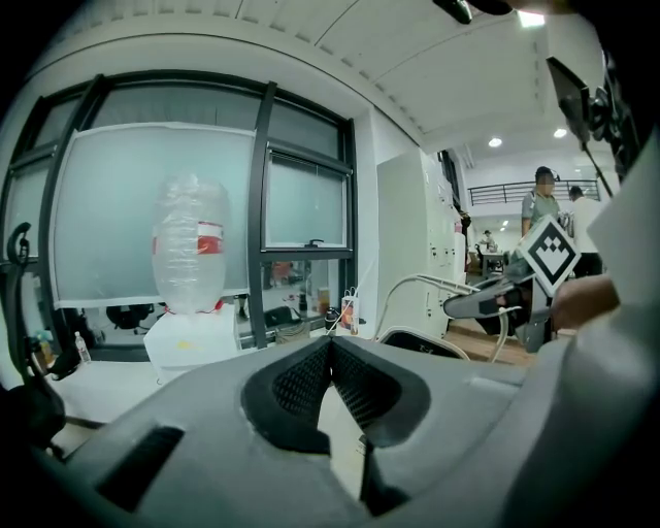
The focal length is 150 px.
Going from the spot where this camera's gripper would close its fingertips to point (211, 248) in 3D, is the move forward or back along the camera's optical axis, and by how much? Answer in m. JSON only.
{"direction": "forward", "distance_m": 0.322}

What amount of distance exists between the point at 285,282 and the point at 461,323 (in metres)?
2.15

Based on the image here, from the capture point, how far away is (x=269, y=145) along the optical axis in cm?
94.9

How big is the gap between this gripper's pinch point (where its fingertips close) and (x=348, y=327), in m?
1.32

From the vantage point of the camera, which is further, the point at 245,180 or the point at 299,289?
the point at 299,289

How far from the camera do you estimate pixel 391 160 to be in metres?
1.12

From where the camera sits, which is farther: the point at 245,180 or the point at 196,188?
the point at 245,180

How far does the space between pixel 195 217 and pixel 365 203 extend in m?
1.31

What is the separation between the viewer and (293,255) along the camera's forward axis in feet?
3.81

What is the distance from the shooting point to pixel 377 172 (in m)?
1.24

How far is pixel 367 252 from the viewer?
4.581 ft

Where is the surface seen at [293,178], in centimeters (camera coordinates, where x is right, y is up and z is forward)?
(-30.7, 68.1, 117.4)

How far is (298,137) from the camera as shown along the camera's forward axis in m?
1.22

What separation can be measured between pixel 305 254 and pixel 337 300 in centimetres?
76.4

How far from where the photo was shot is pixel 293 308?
146.9 centimetres

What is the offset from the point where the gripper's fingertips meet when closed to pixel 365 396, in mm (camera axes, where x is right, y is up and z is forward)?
(11, -21, -41)

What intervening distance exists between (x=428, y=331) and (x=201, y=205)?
155.9cm

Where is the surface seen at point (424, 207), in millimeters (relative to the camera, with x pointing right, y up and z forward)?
(647, 373, 952)

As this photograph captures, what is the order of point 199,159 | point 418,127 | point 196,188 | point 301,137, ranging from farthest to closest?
point 418,127 > point 301,137 > point 199,159 > point 196,188

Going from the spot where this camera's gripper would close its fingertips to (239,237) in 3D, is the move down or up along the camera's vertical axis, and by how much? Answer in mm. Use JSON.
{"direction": "up", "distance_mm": 217}

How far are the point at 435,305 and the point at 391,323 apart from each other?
0.40 metres

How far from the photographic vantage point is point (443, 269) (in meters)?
1.16

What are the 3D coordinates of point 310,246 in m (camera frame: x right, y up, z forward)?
(-0.162, 0.120, 1.265)

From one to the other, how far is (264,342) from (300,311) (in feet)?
1.78

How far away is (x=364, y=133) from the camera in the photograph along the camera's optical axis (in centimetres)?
132.3

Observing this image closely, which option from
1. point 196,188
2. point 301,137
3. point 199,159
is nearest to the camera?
point 196,188

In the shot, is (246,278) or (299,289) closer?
(246,278)
